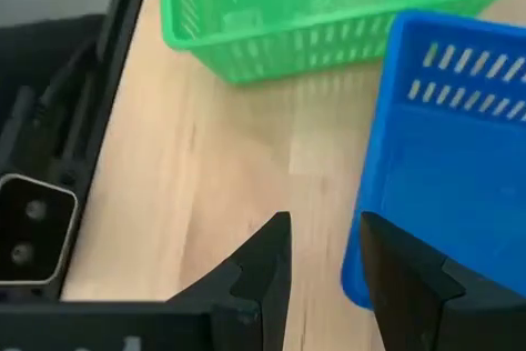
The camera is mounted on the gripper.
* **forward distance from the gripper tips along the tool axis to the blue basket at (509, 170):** 6.9 centimetres
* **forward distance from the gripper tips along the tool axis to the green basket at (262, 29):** 5.9 centimetres
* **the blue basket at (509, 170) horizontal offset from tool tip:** 9.6 centimetres right
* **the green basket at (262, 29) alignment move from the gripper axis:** 2.4 centimetres left and 5.5 centimetres up
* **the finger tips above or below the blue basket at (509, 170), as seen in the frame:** below
